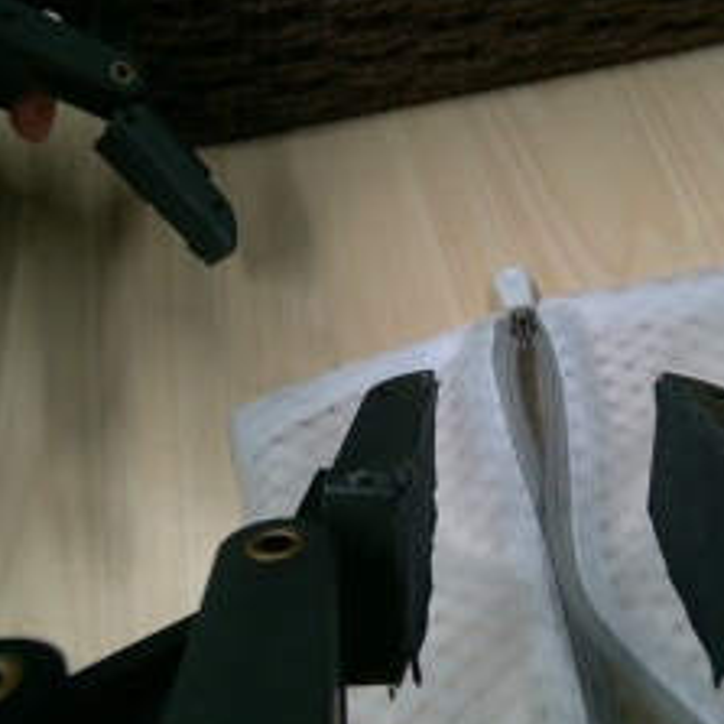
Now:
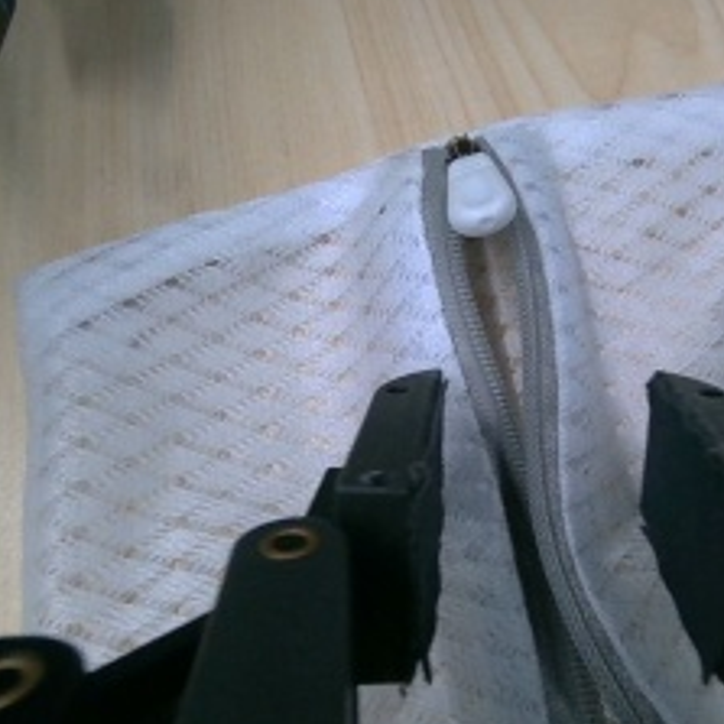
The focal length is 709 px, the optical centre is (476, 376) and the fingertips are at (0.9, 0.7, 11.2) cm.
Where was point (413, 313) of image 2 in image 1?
[489, 432]
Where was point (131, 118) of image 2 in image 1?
[291, 298]
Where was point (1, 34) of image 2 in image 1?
[223, 256]
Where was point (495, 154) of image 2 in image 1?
[543, 326]
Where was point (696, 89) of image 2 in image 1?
[683, 276]
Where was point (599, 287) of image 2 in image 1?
[619, 414]
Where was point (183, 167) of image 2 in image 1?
[329, 331]
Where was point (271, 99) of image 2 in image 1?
[386, 281]
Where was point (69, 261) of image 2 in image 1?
[264, 400]
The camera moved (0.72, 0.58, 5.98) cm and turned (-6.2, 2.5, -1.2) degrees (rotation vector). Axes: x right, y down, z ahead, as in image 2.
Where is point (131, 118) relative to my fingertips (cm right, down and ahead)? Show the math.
In image 1: (291, 298)
Lens distortion: small
With the camera's turn undone = (291, 298) rotated by (6.2, -2.5, 1.2) degrees = (256, 213)
Shift in x = 256 − 131 = 125 px
Pixels from centre = 256 − 476 = -220 px
Depth = (focal length × move right − pixels from centre × move ahead) ÷ shift = (709 × 0.72 − (-220) × 5.98) ÷ 125 = (510.48 − (-1315.6)) ÷ 125 = 1826.08 ÷ 125 = 14.6 cm
Right of the camera = (x − centre x) × depth ÷ focal length = (131 − 476) × 14.6 ÷ 709 = -7.1 cm
Down from the camera = (y − centre y) × depth ÷ focal length = (118 − 376) × 14.6 ÷ 709 = -5.3 cm
Offset = (right, down, depth) − fingertips = (-7.1, -5.3, 14.6) − (0.9, 0.7, 11.2) = (-8.0, -6.0, 3.4) cm
Between the fingers? no
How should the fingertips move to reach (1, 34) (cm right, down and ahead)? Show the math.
In image 1: (223, 256)
Lens distortion: small
With the camera's turn undone = (223, 256) rotated by (6.2, -2.5, 1.2) degrees = (184, 167)
Shift in x = 184 − 1 = 183 px
Pixels from centre = 184 − 476 = -292 px
Depth = (focal length × move right − pixels from centre × move ahead) ÷ shift = (709 × 0.72 − (-292) × 5.98) ÷ 183 = (510.48 − (-1746.16)) ÷ 183 = 2256.64 ÷ 183 = 12.3 cm
Right of the camera = (x − centre x) × depth ÷ focal length = (1 − 476) × 12.3 ÷ 709 = -8.2 cm
Down from the camera = (y − centre y) × depth ÷ focal length = (34 − 376) × 12.3 ÷ 709 = -5.9 cm
Offset = (right, down, depth) − fingertips = (-8.2, -5.9, 12.3) − (0.9, 0.7, 11.2) = (-9.1, -6.6, 1.1) cm
Between the fingers? no
